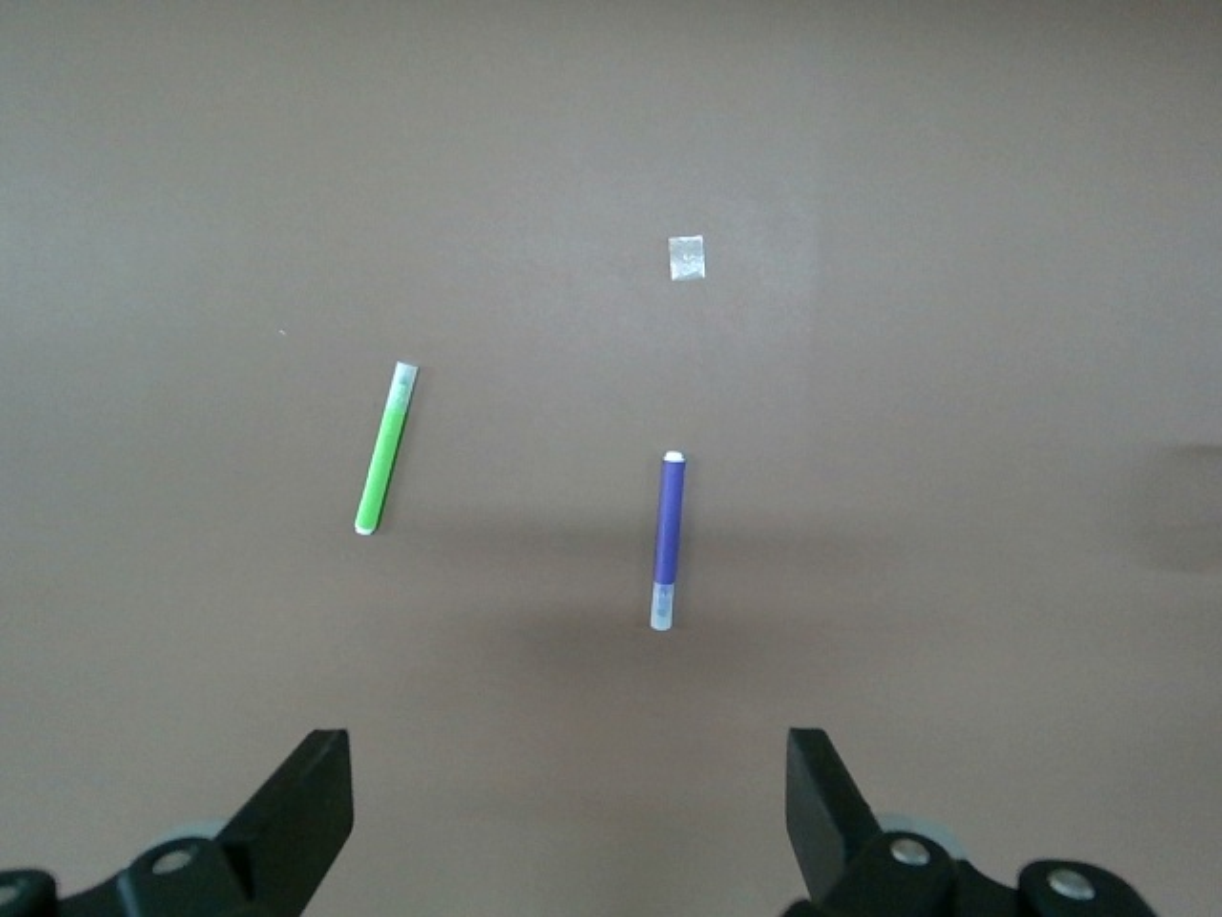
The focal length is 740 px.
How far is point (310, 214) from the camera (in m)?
0.533
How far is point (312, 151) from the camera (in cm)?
52.8
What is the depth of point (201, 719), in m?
0.583
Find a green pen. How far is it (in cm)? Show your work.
Position in the image: (405, 373)
Edges: (364, 533), (407, 364)
Apparent span = √((407 - 364)² + (533 - 364)²) = 174 px
Actual span ≈ 12.9 cm
Distance from the camera = focal length × actual span / apparent span = 740 × 12.9 / 174 = 54.9 cm
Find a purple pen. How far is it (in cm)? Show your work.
Position in the image: (673, 463)
Edges: (661, 629), (674, 452)
Apparent span = √((674 - 661)² + (629 - 452)²) = 177 px
Actual span ≈ 13.2 cm
Distance from the camera = focal length × actual span / apparent span = 740 × 13.2 / 177 = 55.2 cm
